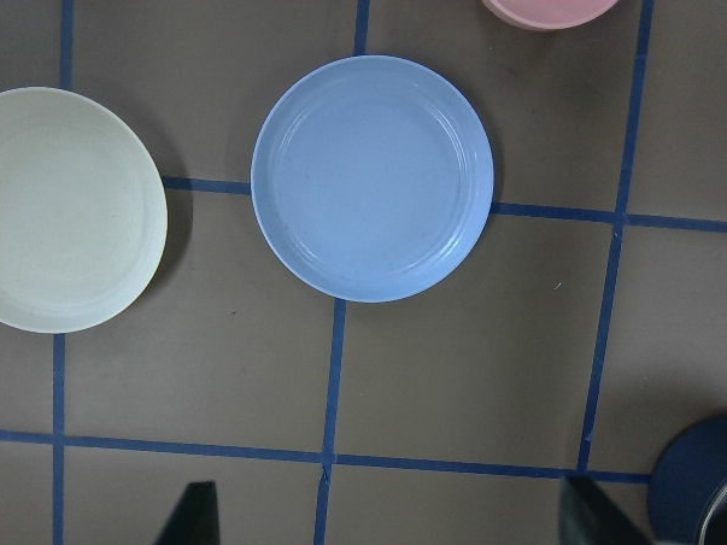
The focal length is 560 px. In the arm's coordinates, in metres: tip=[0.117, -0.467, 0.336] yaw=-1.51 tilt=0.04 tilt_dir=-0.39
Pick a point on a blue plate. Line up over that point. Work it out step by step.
Blue plate: pixel (374, 177)
Spot straight below the gripper: (351, 325)
Gap right in the image: about 0.022 m
Gap up in the image: about 0.130 m
Image right, in the arm's axes = (cos(yaw), sin(yaw)) = (cos(-1.51), sin(-1.51)) = (0.061, -0.998)
Image up, in the arm's axes = (-sin(yaw), cos(yaw)) = (0.998, 0.061)
Move = gap right * image right + gap up * image up = 0.022 * (0.061, -0.998) + 0.130 * (0.998, 0.061) = (0.131, -0.014) m
Goal = tip + move = (0.117, -0.467) + (0.131, -0.014) = (0.248, -0.481) m
Distance to move = sqrt(0.131^2 + (-0.014)^2) = 0.132 m
Lined up already (within 0.02 m)? 0.132 >= 0.02, so no
